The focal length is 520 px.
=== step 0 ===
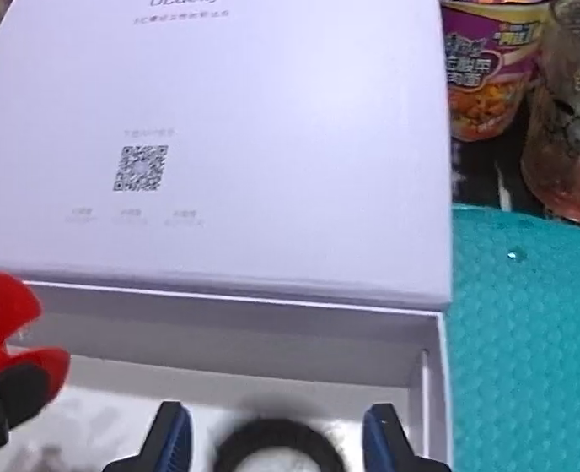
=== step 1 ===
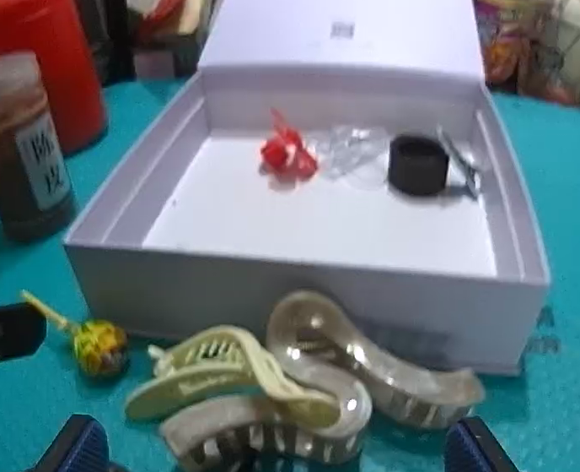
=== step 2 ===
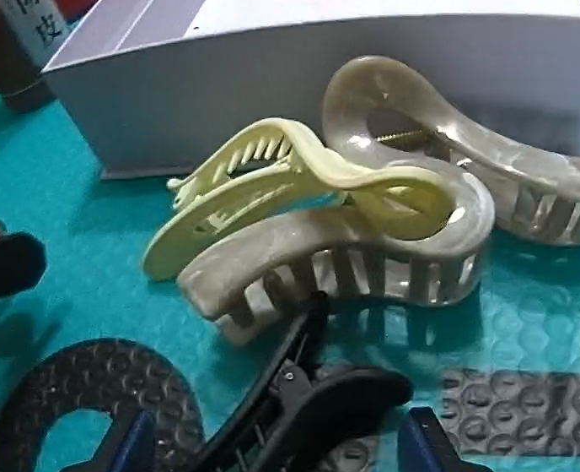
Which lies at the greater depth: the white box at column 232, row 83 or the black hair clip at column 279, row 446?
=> white box
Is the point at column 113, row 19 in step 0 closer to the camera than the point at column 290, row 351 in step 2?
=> No
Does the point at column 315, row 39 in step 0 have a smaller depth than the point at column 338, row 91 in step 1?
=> Yes
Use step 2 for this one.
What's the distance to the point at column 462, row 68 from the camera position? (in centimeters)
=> 14.0
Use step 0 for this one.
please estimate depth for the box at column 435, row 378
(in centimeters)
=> 15.2
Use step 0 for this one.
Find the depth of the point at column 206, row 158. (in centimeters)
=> 18.3
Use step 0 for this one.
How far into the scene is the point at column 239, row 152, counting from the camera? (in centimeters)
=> 18.2
